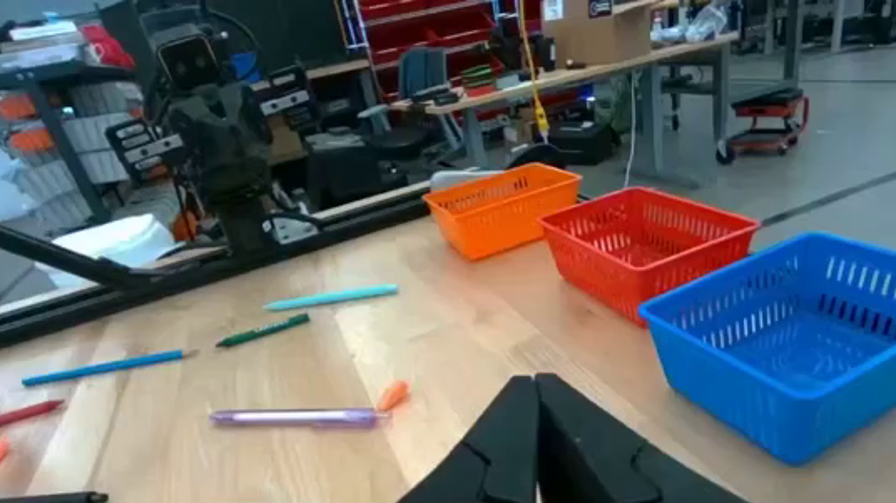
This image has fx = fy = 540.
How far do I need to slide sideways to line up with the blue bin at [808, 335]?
Should be 8.0in right.
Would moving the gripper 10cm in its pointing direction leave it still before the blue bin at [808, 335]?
Yes
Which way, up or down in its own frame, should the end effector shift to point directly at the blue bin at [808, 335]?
Shift down.
